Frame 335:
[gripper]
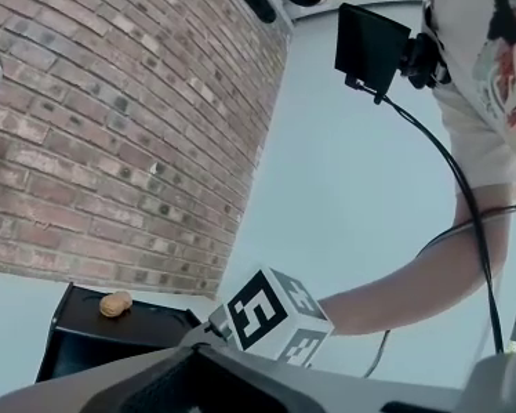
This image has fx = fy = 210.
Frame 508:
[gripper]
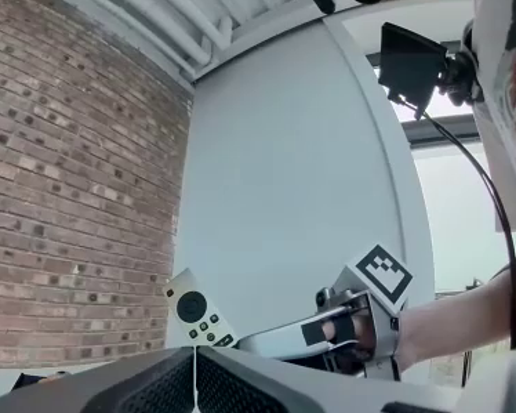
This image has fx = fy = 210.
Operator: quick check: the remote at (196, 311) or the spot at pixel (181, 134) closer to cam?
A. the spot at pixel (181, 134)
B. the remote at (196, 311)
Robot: B
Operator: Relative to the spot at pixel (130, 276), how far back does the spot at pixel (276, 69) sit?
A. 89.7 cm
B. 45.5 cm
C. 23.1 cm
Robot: B
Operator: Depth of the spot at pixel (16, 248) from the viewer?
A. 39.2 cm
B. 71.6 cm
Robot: A
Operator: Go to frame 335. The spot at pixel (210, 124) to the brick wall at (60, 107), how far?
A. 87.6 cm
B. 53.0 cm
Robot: B
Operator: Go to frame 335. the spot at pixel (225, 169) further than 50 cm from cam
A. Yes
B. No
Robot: A
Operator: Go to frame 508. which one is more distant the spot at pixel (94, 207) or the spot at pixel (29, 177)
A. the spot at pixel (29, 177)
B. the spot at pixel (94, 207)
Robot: B
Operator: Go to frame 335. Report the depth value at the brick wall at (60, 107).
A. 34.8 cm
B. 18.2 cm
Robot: A
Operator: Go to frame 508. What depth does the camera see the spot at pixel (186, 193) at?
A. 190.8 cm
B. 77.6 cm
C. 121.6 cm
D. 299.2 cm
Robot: C
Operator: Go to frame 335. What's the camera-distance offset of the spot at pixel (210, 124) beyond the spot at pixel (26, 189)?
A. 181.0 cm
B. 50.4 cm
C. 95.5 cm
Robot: B
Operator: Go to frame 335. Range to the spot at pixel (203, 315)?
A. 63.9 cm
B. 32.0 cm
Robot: A
